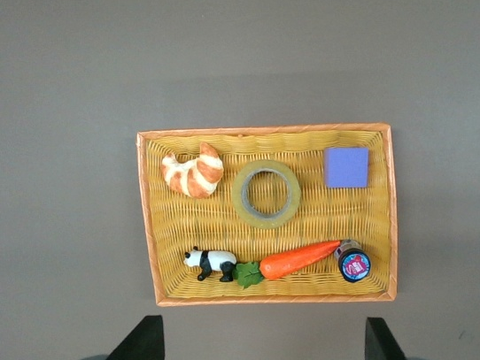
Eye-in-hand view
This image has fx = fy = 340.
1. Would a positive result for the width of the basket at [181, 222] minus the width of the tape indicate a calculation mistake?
no
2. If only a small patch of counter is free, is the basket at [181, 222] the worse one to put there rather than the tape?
yes
